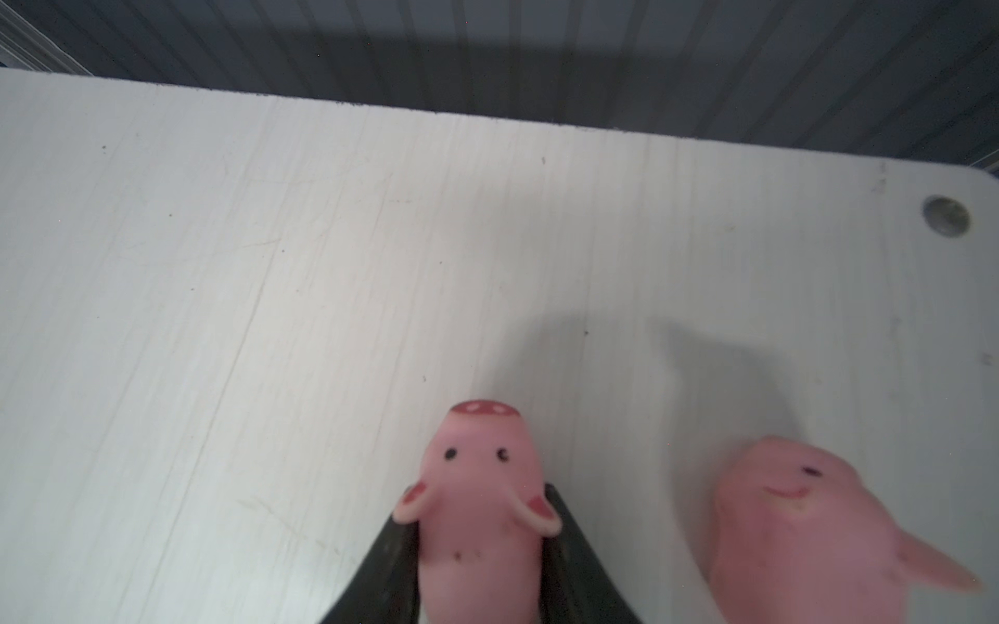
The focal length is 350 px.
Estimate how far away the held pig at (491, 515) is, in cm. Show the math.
Actual span ~ 2.8 cm
Edges: (420, 539), (545, 497)
Span in the image = sqrt((545 - 420)**2 + (539 - 497)**2) = 132 px
Depth = focal length * actual span / span in the image = 350 * 2.8 / 132 = 7.4 cm
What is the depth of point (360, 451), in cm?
10.6
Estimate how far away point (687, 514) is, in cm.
9.4
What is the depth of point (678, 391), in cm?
10.3
